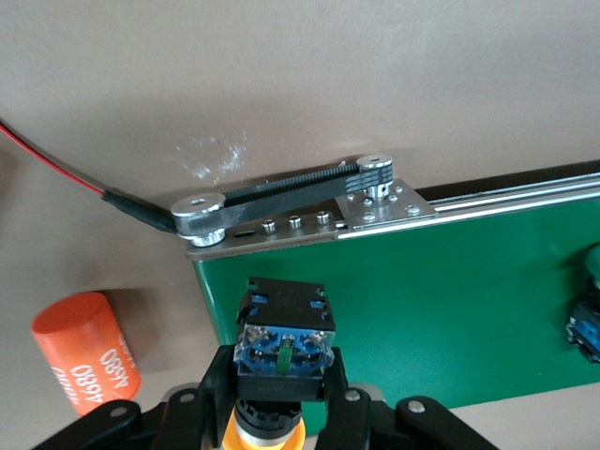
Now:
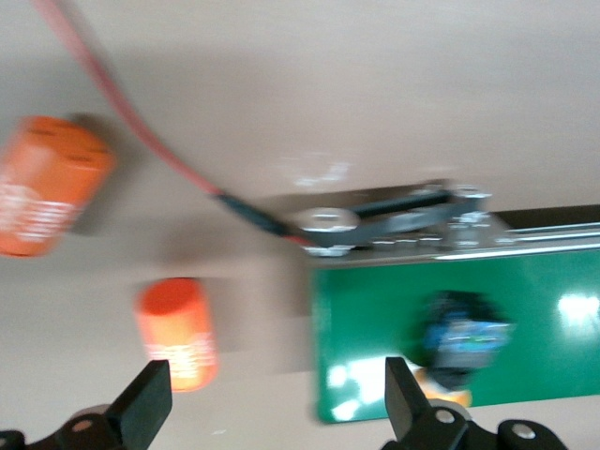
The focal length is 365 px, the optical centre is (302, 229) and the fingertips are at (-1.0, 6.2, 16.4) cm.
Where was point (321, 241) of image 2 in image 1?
[183, 227]
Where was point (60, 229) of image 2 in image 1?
out of view
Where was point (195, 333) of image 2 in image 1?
[96, 350]
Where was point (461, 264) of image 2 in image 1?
[355, 242]
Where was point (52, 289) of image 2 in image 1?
out of view
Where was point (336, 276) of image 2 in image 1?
[215, 265]
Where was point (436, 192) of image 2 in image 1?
[340, 167]
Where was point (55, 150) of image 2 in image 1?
out of view
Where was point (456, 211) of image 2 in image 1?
[356, 183]
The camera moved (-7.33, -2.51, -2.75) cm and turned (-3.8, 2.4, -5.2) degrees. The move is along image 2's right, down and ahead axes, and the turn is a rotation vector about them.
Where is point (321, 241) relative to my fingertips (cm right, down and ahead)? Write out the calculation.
Same point in image 1: (183, 227)
Lens distortion: small
Corrected for the turn = (183, 227) rotated by (3.8, -2.4, 5.2) degrees = (167, 191)
Parallax in x = 167 - 321 = -154 px
Pixels from centre = 167 - 302 = -135 px
Depth = (focal length × move right - pixels from centre × move ahead) / parallax = (365 × (-7.33) - (-135) × (-2.75)) / (-154) = (-2675.45 - 371.25) / (-154) = -3046.7 / (-154) = 19.8 cm
Right of the camera = (x - centre x) × depth / focal length = (321 - 302) × 19.8 / 365 = 1.0 cm
Down from the camera = (y - centre y) × depth / focal length = (241 - 229) × 19.8 / 365 = 0.7 cm
Offset = (right, down, depth) - fingertips = (1.0, 0.7, 19.8) - (-1.0, 6.2, 16.4) = (2.0, -5.5, 3.4) cm
Between the fingers? no
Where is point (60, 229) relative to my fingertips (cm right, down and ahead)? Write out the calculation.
Same point in image 1: out of view, so can't triangulate
Depth by eye ≈ 23.0 cm
Right of the camera ≈ -15.5 cm
Down from the camera ≈ 0.0 cm
Offset = (right, down, depth) - fingertips = (-15.5, 0.0, 23.0) - (-1.0, 6.2, 16.4) = (-14.5, -6.2, 6.6) cm
Between the fingers? no
